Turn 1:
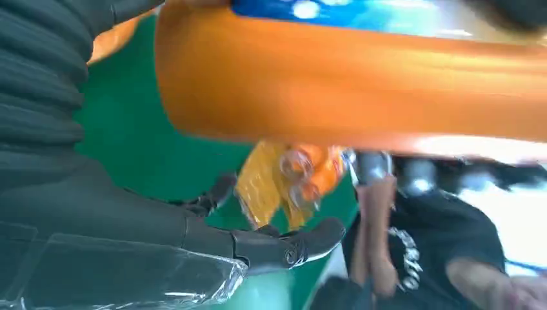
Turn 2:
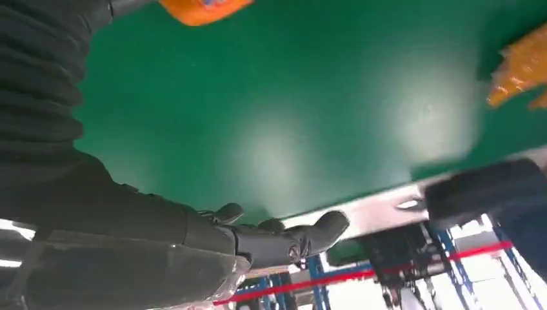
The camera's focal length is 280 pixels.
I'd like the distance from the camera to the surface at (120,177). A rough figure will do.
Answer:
497 millimeters.
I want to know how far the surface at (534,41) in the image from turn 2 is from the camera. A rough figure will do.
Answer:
335 millimeters.
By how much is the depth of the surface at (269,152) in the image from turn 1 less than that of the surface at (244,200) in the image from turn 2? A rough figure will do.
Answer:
183 millimeters.
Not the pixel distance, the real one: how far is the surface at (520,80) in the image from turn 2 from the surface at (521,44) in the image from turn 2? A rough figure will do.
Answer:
50 millimeters.
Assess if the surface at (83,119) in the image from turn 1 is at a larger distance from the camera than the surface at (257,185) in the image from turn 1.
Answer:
No.
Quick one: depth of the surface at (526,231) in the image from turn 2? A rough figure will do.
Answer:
722 millimeters.
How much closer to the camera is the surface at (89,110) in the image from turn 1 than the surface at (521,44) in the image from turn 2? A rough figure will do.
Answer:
59 millimeters.
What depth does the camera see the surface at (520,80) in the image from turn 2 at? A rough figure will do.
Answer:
367 millimeters.
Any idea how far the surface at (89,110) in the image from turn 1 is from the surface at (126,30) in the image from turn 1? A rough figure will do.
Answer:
99 millimeters.
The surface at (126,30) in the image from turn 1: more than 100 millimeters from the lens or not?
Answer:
Yes.
